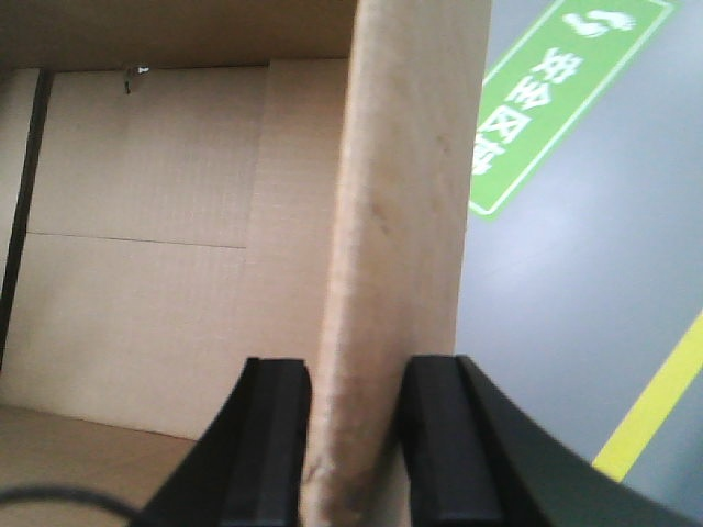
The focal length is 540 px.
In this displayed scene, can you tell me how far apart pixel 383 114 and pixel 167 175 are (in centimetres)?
30.1

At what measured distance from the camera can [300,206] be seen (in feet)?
1.151

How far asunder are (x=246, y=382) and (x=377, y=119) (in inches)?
2.18

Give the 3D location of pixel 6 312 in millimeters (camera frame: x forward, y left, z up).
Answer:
(396, 250, -49)

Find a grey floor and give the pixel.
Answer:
(582, 275)

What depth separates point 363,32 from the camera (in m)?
0.107

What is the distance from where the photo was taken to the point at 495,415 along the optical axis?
0.089 metres

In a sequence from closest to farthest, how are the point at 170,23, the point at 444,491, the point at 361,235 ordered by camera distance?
the point at 444,491, the point at 361,235, the point at 170,23

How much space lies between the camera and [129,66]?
1.157ft

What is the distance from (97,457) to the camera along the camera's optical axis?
328mm

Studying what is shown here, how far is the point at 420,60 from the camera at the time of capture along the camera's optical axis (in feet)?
0.359

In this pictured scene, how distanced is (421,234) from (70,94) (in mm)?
407

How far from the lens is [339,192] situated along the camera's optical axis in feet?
0.332

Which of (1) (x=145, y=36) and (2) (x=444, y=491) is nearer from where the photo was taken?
(2) (x=444, y=491)

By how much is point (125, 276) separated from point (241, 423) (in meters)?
0.327

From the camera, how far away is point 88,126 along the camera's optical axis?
1.348ft

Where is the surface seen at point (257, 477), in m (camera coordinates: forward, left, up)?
(0.078, 0.013, -0.034)
